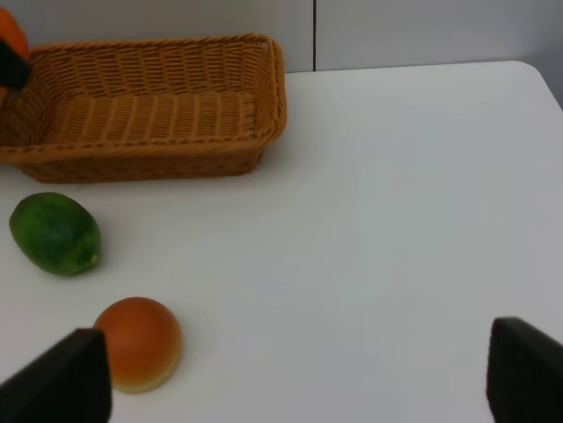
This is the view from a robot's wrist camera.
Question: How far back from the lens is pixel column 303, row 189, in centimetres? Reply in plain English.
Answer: The estimated depth of pixel column 303, row 189 from the camera is 54.1 centimetres.

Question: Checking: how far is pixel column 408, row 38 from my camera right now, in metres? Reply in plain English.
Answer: The depth of pixel column 408, row 38 is 0.649 metres.

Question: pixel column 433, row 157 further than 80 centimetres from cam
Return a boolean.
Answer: False

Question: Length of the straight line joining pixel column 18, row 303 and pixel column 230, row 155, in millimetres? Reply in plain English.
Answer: A string stretched from pixel column 18, row 303 to pixel column 230, row 155 would measure 225 millimetres.

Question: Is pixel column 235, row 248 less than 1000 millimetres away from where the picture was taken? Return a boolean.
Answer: True

